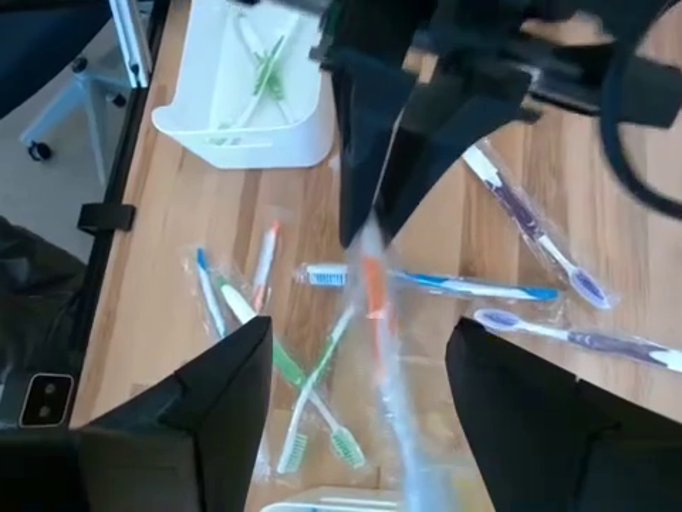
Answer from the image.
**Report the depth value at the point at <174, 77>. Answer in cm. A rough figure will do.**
47 cm

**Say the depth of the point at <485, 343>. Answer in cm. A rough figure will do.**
9 cm

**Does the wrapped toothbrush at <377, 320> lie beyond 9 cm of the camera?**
yep

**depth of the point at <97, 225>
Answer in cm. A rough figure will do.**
43 cm

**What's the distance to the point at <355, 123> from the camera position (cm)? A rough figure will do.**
16 cm

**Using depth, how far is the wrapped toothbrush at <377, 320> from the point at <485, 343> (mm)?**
66 mm

